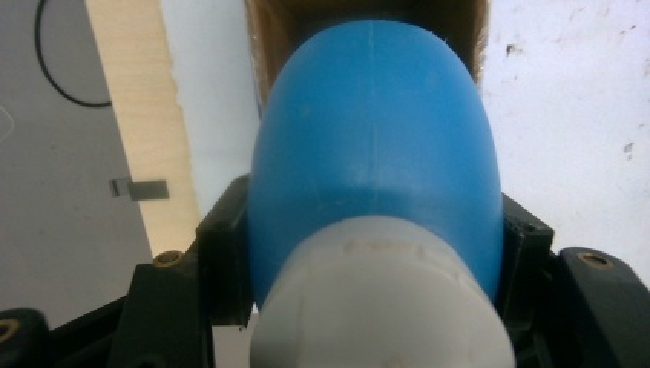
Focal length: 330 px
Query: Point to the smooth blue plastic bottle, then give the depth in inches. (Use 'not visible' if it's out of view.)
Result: column 374, row 154, 2.7 inches
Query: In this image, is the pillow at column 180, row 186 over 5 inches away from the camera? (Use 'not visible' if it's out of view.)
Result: not visible
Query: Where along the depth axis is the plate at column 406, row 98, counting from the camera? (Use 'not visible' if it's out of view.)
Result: not visible
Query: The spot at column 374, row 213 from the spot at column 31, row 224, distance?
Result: The distance of the spot at column 374, row 213 from the spot at column 31, row 224 is about 57.2 inches.
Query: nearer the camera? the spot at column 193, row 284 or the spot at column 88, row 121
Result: Measured from the camera, the closer of the spot at column 193, row 284 and the spot at column 88, row 121 is the spot at column 193, row 284.
